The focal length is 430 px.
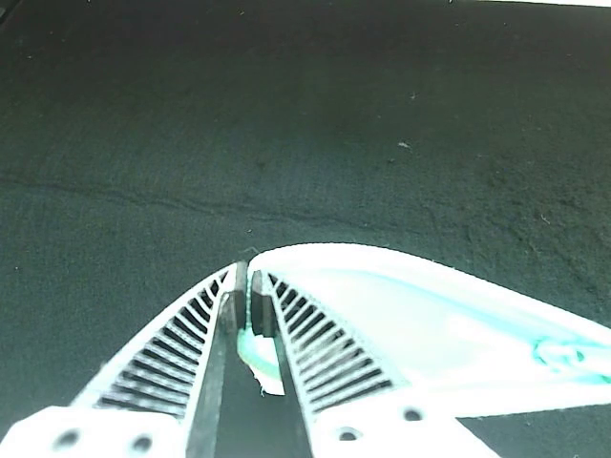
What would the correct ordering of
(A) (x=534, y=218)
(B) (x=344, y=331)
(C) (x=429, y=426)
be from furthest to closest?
(A) (x=534, y=218), (B) (x=344, y=331), (C) (x=429, y=426)

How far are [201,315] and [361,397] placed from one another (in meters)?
0.050

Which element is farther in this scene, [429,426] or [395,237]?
[395,237]

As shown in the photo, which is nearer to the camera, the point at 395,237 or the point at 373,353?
the point at 373,353

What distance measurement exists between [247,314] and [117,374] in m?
0.051

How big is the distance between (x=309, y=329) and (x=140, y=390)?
0.134 ft

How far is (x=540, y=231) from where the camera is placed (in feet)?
0.845

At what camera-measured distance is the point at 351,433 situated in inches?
2.97

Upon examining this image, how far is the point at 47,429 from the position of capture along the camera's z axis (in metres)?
0.073

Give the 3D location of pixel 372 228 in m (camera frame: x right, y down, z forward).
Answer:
(0.051, 0.003, 0.286)

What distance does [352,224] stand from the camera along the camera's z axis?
0.290 meters

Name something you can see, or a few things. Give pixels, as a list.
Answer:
- pouch (430, 316)

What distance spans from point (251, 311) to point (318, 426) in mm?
61

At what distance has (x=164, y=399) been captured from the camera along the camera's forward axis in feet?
0.292

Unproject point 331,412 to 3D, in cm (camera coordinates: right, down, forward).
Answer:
(0.7, 3.4, 7.9)

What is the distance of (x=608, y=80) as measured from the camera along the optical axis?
0.866 feet

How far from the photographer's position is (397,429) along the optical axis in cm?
7.4

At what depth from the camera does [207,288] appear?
13.0 centimetres
